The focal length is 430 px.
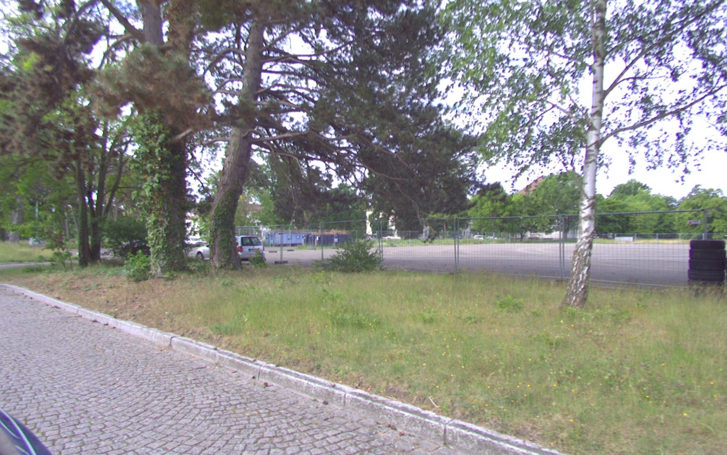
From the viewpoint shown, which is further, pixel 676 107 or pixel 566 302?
pixel 676 107

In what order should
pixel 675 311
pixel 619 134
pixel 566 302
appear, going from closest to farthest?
pixel 675 311 → pixel 566 302 → pixel 619 134

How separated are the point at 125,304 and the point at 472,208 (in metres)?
9.60

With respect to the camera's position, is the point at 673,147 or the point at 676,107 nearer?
the point at 673,147

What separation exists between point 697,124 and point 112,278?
13.7 metres

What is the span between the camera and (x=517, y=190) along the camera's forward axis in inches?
311

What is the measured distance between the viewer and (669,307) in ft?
20.5

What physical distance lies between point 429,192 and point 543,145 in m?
4.82

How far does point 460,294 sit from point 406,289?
1595 millimetres

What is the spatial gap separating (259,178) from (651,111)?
1653cm

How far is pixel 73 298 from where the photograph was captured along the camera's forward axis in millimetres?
9532

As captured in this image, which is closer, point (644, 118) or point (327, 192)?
point (644, 118)

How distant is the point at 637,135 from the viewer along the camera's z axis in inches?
309

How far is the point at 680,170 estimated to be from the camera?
7.03 metres

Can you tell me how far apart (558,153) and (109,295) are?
9.56 meters

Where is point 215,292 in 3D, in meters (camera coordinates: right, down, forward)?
(-2.90, 1.25, 8.44)

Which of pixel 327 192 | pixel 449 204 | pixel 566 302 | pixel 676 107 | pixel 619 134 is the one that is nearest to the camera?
pixel 566 302

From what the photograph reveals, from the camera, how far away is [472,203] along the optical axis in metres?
12.0

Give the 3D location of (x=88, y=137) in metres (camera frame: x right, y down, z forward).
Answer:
(-8.60, -2.74, 13.47)

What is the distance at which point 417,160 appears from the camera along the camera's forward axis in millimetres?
12182

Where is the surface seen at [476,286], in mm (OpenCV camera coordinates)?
(2447, 1242, 9262)

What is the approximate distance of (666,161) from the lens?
698 cm

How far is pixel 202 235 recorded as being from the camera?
2082 cm
